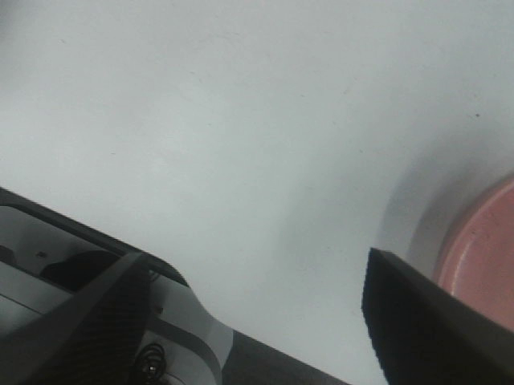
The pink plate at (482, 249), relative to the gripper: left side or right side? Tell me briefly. Hmm, right.
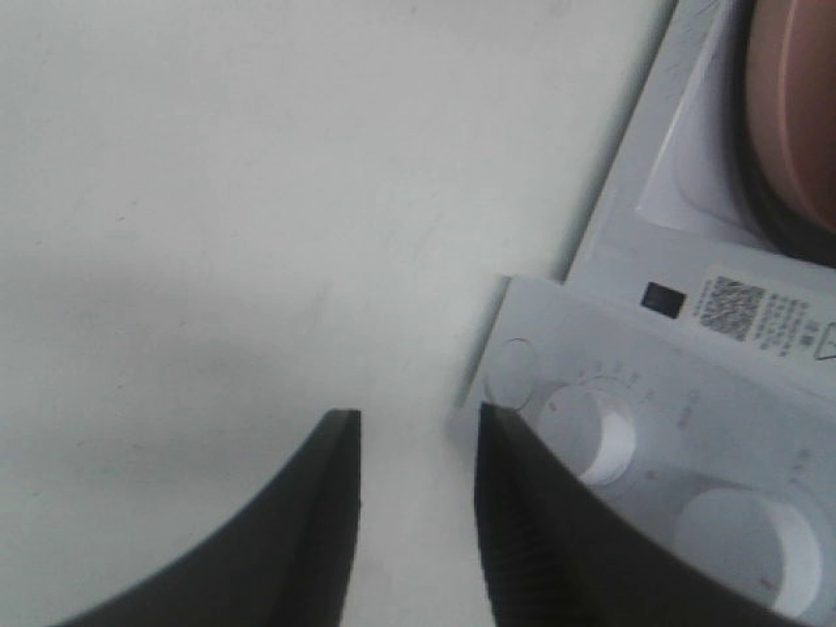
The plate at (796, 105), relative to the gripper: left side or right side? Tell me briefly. Hmm, right.
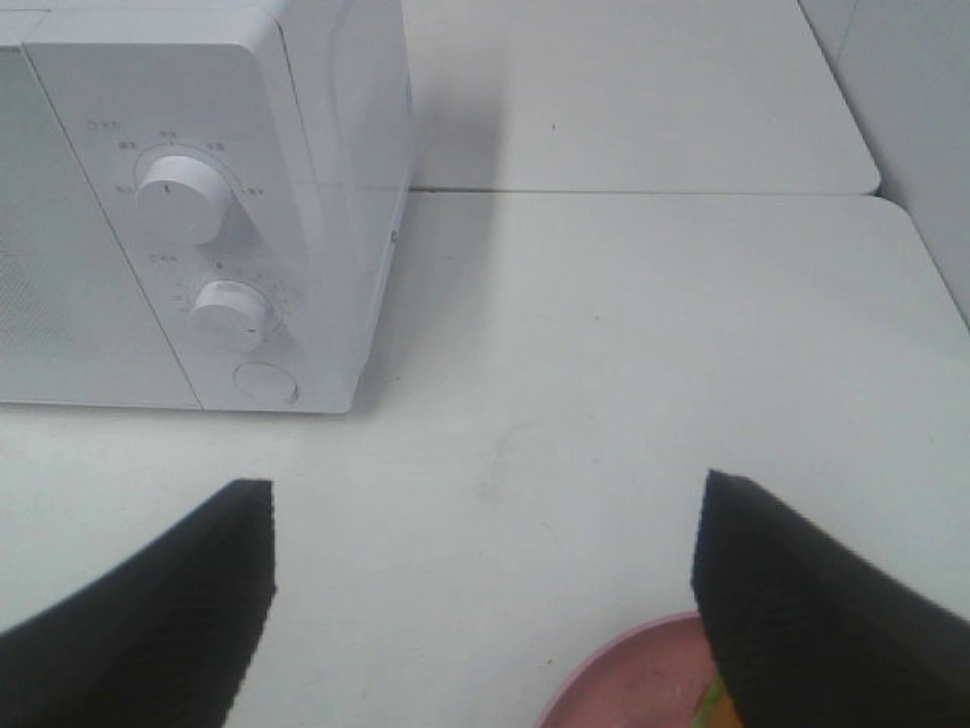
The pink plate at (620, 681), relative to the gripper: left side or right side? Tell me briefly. Hmm, right.
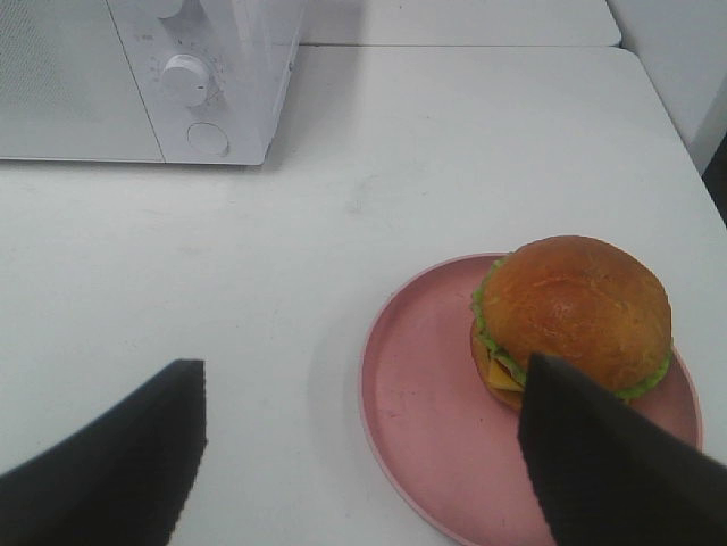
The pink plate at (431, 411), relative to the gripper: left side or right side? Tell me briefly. Hmm, right.
